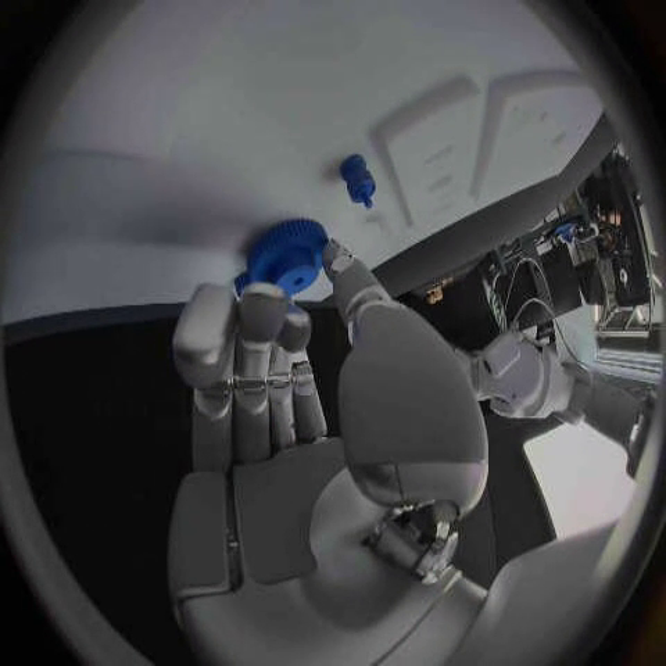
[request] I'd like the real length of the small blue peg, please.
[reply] around 2.3cm
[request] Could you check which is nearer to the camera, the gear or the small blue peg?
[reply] the small blue peg
